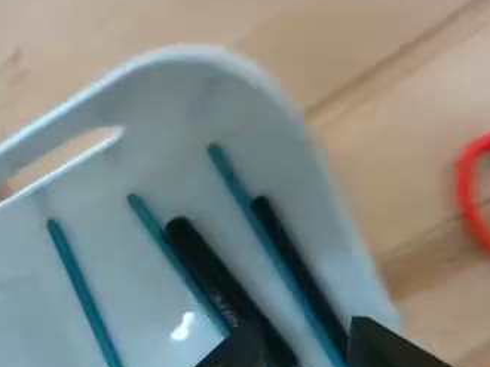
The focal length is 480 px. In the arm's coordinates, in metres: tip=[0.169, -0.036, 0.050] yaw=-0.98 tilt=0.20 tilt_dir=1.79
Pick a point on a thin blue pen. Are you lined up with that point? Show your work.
Thin blue pen: at (64, 248)
Going straight down, the gripper lands at: (324, 259)
Error right in the picture ≈ -0.100 m
Error up in the picture ≈ 0.000 m
Picture right, in the arm's axes = (cos(yaw), sin(yaw)) = (cos(-0.98), sin(-0.98)) = (0.557, -0.830)
Picture up, in the arm's axes = (-sin(yaw), cos(yaw)) = (0.830, 0.557)
Move = error right × picture right + error up × picture up = -0.100 × (0.557, -0.830) + 0.000 × (0.830, 0.557) = (-0.056, 0.083) m
New position = tip + move = (0.169, -0.036) + (-0.056, 0.083) = (0.113, 0.047) m
Distance to move = √((-0.056)² + 0.083²) = 0.100 m
Lined up (within 0.02 m)? 0.100 ≥ 0.02, so no
